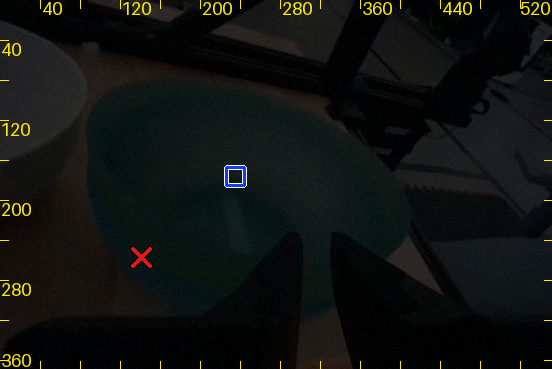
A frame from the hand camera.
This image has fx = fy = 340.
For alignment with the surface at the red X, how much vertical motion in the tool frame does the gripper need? 1.6 centimeters down
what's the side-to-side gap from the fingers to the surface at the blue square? 5.1 centimeters to the left
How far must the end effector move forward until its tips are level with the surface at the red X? 1.9 centimeters
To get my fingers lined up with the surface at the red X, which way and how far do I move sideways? 6.9 centimeters to the left
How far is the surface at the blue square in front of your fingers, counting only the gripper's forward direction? 14.3 centimeters
